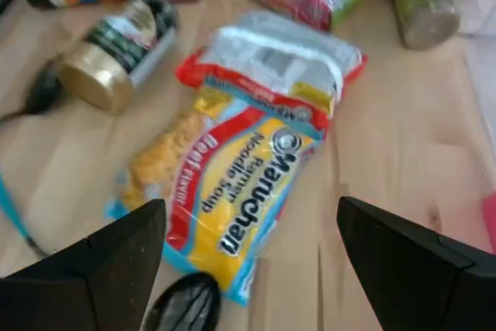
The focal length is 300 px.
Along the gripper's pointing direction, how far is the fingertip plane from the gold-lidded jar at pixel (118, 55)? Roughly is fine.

0.16 m more.

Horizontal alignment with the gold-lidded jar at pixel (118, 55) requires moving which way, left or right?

Left, that's it.

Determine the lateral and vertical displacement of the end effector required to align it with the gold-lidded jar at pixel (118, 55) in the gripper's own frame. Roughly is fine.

Shift 0.10 m left and 0.05 m up.

